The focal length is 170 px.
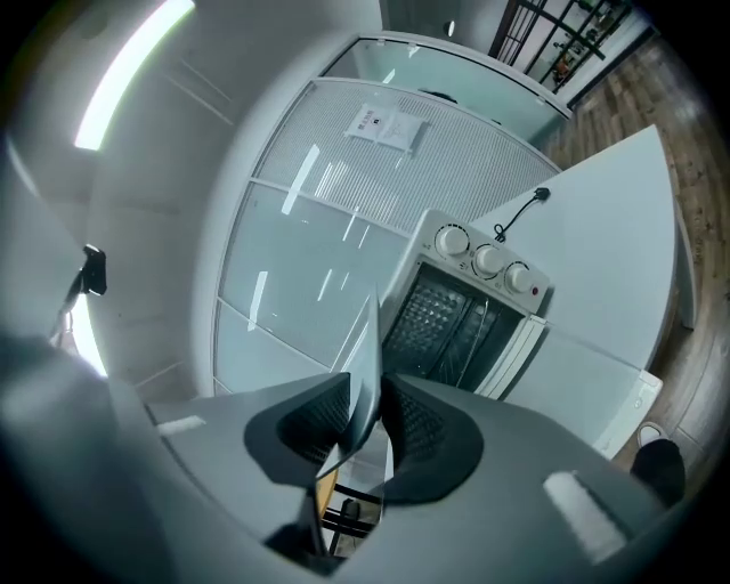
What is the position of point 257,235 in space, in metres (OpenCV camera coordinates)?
(-0.848, -0.413, 1.154)

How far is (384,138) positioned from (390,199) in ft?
1.435

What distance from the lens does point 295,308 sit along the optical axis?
1172mm

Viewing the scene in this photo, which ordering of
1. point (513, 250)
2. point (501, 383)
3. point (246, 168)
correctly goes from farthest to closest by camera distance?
point (246, 168) > point (513, 250) > point (501, 383)

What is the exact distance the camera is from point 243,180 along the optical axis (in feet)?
3.646

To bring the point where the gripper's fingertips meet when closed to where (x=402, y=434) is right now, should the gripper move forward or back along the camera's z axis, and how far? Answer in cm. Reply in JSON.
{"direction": "back", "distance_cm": 2.1}

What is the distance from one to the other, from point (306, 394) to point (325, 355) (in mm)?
1233

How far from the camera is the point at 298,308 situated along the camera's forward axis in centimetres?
116.8

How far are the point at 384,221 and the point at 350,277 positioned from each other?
0.399 meters

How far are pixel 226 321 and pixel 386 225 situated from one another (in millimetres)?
1626

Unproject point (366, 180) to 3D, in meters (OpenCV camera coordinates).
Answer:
(-0.010, -0.675, 0.966)

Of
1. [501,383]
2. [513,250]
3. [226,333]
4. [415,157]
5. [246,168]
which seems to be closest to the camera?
[501,383]

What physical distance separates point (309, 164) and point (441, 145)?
2.908 feet

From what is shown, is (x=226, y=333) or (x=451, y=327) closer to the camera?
(x=451, y=327)

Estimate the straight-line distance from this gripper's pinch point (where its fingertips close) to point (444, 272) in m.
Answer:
0.198

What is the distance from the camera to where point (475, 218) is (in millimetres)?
897

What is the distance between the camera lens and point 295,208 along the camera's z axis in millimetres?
1068

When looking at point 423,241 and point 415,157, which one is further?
point 415,157

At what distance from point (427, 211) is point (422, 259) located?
0.226ft

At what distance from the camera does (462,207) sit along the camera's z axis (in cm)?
89.6

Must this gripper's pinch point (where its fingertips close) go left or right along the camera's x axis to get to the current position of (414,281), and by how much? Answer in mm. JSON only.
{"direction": "right", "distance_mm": 77}

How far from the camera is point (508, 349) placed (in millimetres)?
239

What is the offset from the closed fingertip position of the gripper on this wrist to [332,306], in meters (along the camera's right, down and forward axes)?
(-0.229, 0.057, 1.014)

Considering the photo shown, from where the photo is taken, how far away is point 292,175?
1.038 meters

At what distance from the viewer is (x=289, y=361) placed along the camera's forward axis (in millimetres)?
1256

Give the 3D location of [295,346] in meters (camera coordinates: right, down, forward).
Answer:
(-0.550, 0.432, 1.222)
